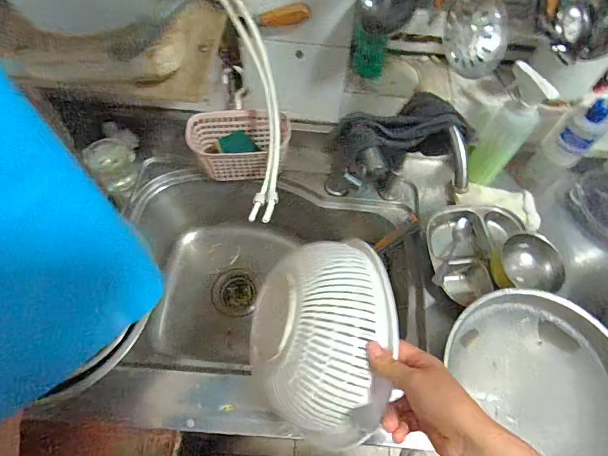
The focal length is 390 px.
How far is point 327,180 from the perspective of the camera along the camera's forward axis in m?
0.771

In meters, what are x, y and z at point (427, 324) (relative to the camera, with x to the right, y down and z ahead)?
(0.200, 0.156, 0.631)

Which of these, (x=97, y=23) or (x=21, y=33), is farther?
(x=97, y=23)

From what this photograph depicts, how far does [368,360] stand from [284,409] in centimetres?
12.4

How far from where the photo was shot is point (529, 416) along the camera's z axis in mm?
537

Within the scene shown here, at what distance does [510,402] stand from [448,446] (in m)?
0.284

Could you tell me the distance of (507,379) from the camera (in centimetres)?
55.8

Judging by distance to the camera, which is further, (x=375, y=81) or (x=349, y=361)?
(x=375, y=81)

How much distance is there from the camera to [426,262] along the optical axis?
2.215 feet

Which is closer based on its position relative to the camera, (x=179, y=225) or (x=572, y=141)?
(x=572, y=141)

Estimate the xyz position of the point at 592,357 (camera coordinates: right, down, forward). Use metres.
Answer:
(0.414, 0.186, 0.551)

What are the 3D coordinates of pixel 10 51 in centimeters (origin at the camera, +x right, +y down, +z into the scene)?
(-31.0, -18.7, 42.9)

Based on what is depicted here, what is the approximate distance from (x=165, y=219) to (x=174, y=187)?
68 millimetres

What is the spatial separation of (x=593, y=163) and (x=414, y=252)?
0.383 meters

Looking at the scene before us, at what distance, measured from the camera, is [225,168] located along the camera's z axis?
0.720 m

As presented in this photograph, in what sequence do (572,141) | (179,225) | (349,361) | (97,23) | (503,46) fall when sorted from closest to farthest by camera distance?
1. (349,361)
2. (97,23)
3. (503,46)
4. (572,141)
5. (179,225)

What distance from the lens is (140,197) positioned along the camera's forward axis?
752 millimetres

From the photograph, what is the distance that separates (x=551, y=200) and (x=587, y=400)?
0.379m

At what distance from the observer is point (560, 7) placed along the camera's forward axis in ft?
1.911

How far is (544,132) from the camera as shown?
70.6 cm

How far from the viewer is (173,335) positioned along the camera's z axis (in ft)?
2.665

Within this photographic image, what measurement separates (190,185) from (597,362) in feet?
2.443

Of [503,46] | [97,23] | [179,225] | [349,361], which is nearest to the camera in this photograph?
[349,361]
